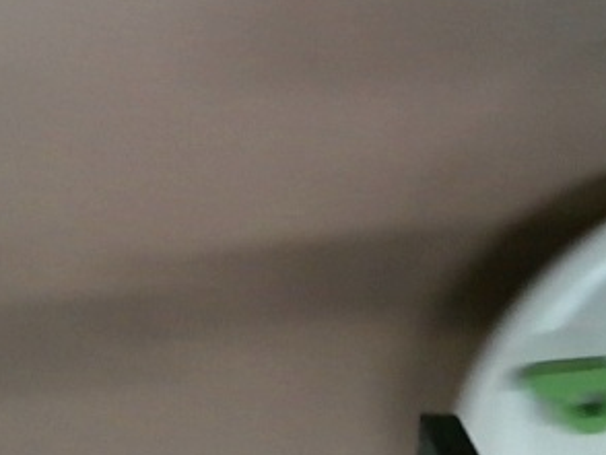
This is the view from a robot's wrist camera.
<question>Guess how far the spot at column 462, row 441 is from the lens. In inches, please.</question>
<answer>6 in</answer>
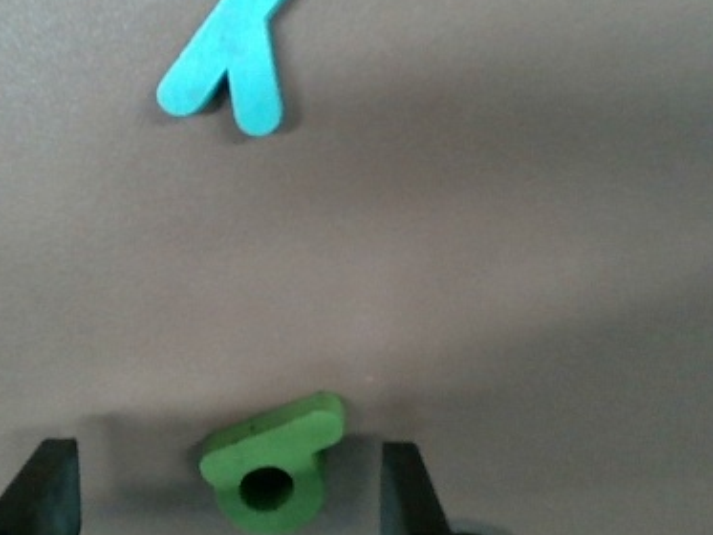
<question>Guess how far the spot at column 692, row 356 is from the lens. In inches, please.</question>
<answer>6 in</answer>
